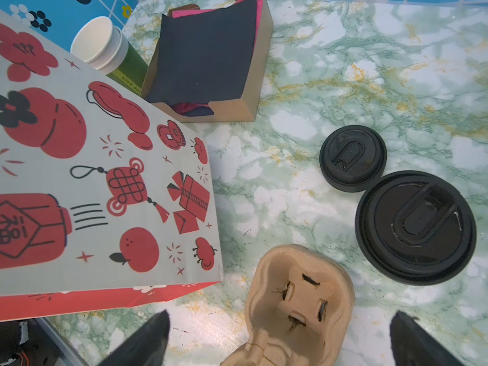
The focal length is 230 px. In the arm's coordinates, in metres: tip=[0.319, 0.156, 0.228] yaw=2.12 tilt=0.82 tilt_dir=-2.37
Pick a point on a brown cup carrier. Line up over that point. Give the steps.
Brown cup carrier: at (301, 295)
Going straight down, the gripper lands at: (310, 297)
Gap right in the picture: about -0.010 m
Gap up in the picture: about 0.003 m
Picture right, in the arm's axes = (cos(yaw), sin(yaw)) = (cos(2.12), sin(2.12)) = (-0.522, 0.853)
Picture up, in the arm's axes = (-sin(yaw), cos(yaw)) = (-0.853, -0.522)
Move = gap right * picture right + gap up * picture up = -0.010 * (-0.522, 0.853) + 0.003 * (-0.853, -0.522) = (0.003, -0.010) m
Goal = tip + move = (0.319, 0.156) + (0.003, -0.010) = (0.322, 0.146) m
Distance to move = sqrt(0.003^2 + (-0.010)^2) = 0.010 m
Lined up before moving (within 0.02 m)? 0.010 < 0.02, so yes
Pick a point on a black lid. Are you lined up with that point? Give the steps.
Black lid: at (415, 221)
Going straight down, the gripper lands at: (310, 297)
Gap right in the picture: about 0.091 m
Gap up in the picture: about 0.058 m
Picture right, in the arm's axes = (cos(yaw), sin(yaw)) = (cos(2.12), sin(2.12)) = (-0.522, 0.853)
Picture up, in the arm's axes = (-sin(yaw), cos(yaw)) = (-0.853, -0.522)
Move = gap right * picture right + gap up * picture up = 0.091 * (-0.522, 0.853) + 0.058 * (-0.853, -0.522) = (-0.097, 0.047) m
Goal = tip + move = (0.319, 0.156) + (-0.097, 0.047) = (0.222, 0.203) m
Distance to move = sqrt((-0.097)^2 + 0.047^2) = 0.108 m
Lined up (within 0.02 m)? 0.108 >= 0.02, so no
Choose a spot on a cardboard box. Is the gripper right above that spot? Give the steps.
Cardboard box: at (238, 109)
Going straight down, the gripper lands at: (310, 297)
Gap right in the picture: about -0.103 m
Gap up in the picture: about 0.262 m
Picture right, in the arm's axes = (cos(yaw), sin(yaw)) = (cos(2.12), sin(2.12)) = (-0.522, 0.853)
Picture up, in the arm's axes = (-sin(yaw), cos(yaw)) = (-0.853, -0.522)
Move = gap right * picture right + gap up * picture up = -0.103 * (-0.522, 0.853) + 0.262 * (-0.853, -0.522) = (-0.170, -0.225) m
Goal = tip + move = (0.319, 0.156) + (-0.170, -0.225) = (0.149, -0.069) m
Distance to move = sqrt((-0.170)^2 + (-0.225)^2) = 0.282 m
Lined up (within 0.02 m)? 0.282 >= 0.02, so no
